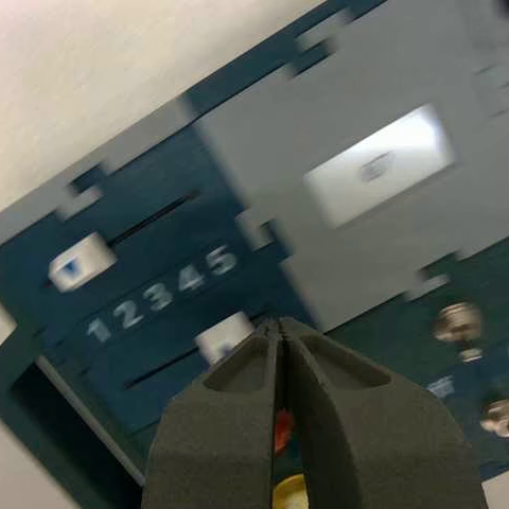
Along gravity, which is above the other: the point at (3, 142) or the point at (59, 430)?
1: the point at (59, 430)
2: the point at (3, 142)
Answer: 1
